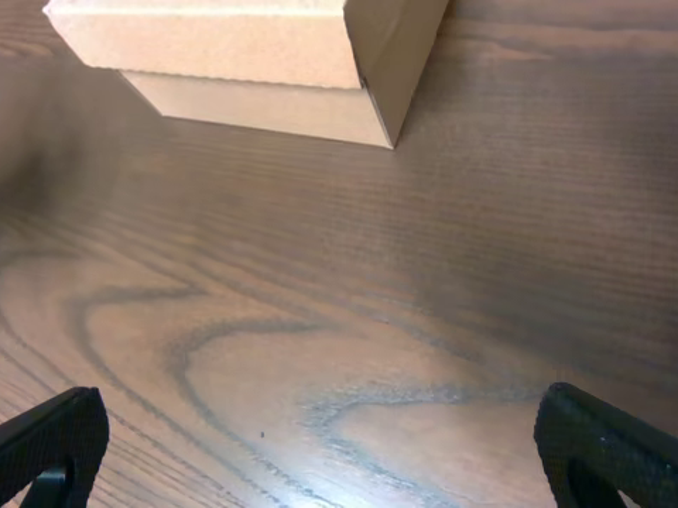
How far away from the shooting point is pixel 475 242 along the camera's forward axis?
23.8cm

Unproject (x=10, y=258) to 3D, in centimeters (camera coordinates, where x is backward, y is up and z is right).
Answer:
(-34.8, -0.4, -26.0)

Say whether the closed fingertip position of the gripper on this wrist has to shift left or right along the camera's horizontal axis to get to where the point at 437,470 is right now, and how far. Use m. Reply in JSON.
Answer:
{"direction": "right", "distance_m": 0.049}

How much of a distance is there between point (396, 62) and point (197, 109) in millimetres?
147

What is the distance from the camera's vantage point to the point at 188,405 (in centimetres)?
25.6

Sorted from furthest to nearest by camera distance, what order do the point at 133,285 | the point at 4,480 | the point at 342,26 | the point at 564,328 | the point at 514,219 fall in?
the point at 133,285 > the point at 514,219 > the point at 564,328 > the point at 342,26 > the point at 4,480

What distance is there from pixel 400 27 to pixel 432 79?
0.175 ft

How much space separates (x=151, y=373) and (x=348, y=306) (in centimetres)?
12.7

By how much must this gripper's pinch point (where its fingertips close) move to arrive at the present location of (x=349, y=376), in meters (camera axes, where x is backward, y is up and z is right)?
(-0.139, -0.028, 0.010)

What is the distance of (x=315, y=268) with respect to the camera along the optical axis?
0.261 meters

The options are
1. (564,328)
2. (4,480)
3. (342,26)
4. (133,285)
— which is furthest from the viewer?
(133,285)

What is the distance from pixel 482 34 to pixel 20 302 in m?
0.368

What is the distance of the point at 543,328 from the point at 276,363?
135 mm

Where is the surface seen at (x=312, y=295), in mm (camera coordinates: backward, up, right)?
(-256, -23, -15)

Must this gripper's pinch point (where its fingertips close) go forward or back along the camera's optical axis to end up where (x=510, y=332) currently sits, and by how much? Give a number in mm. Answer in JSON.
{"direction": "forward", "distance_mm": 123}

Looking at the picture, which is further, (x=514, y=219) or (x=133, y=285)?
(x=133, y=285)

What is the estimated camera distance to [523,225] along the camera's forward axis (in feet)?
0.766

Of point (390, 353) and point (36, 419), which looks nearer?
point (36, 419)

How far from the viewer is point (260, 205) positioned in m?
0.289

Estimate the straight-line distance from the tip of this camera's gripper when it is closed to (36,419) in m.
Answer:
0.051

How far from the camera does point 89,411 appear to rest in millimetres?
88

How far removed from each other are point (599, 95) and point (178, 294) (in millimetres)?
264

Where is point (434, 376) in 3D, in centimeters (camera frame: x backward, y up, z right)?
(-22.1, -5.8, 4.5)

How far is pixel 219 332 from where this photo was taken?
26.6cm

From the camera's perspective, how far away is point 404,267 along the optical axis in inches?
9.64

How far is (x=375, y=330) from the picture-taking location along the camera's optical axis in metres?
0.238

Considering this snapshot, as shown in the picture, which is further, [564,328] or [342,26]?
[564,328]
